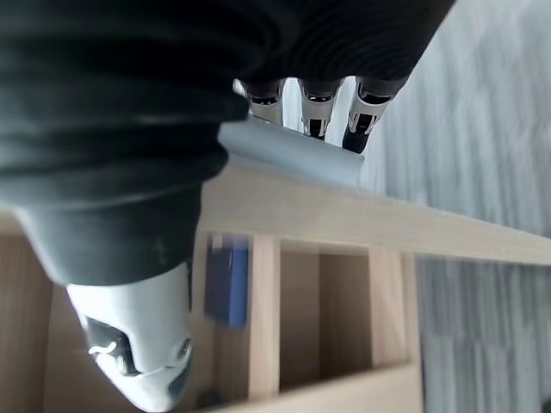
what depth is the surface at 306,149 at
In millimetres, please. 135 millimetres
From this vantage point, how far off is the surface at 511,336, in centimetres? 53.3 centimetres
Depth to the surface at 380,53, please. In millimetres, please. 76 millimetres
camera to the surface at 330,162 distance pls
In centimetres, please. 13.9 centimetres
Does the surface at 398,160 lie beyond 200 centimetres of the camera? Nope
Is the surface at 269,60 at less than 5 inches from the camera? Yep
